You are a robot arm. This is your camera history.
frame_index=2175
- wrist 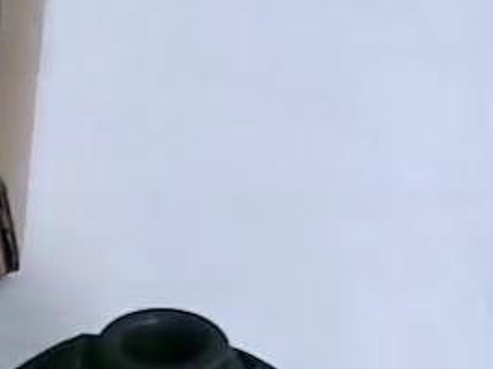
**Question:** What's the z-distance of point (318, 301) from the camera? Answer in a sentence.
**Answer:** That's 18.6 cm.

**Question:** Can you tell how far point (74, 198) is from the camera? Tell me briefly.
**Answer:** Roughly 18.2 cm.

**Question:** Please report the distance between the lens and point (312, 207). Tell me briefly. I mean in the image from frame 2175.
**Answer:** Around 19.4 cm.

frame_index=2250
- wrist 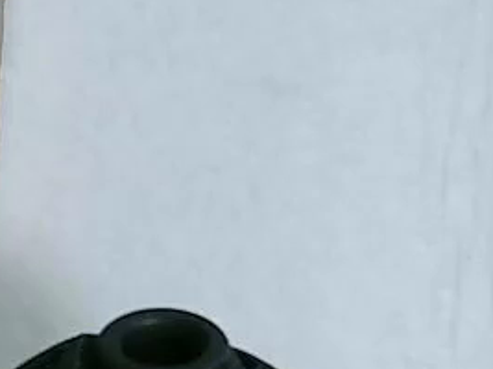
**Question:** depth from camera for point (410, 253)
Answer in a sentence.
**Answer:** It's about 19.4 cm away.

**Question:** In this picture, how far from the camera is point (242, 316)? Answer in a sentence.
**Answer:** Its depth is about 18.1 cm.

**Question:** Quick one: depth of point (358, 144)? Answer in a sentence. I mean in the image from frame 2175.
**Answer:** The camera is 20.2 cm from point (358, 144).

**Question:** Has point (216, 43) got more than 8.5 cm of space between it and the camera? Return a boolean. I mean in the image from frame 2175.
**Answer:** True

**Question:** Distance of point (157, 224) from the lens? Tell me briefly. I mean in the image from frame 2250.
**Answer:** About 18.4 cm from the camera.

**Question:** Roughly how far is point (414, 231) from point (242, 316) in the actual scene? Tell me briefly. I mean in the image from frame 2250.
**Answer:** Approximately 4.6 cm.

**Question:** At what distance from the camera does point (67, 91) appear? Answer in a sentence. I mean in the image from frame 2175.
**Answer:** The depth is 19.1 cm.

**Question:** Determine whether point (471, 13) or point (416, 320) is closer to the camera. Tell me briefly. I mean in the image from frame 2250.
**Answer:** Going with point (416, 320).

